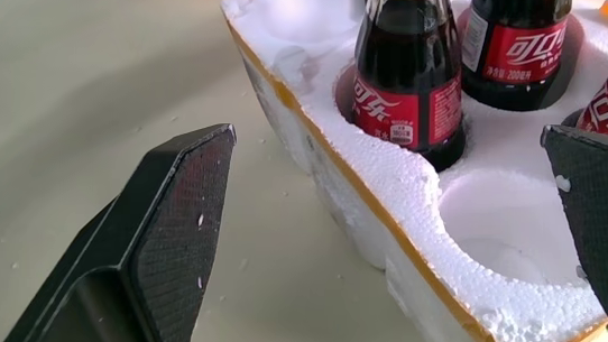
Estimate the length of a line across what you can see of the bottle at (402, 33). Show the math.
Actual size ≈ 3.9 cm
Edge pixels: (360, 36), (455, 30)
Apparent size = √((455 − 360)² + (36 − 30)²) = 95 px
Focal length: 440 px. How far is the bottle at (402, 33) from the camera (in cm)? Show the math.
Depth = focal length × actual size / apparent size = 440 × 3.9 / 95 = 18.1 cm
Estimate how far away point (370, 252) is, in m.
0.229
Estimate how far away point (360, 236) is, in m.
0.228
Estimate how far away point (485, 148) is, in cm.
22.0
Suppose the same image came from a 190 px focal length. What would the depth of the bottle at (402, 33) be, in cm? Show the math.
Depth = focal length × actual size / apparent size = 190 × 3.9 / 95 = 7.8 cm
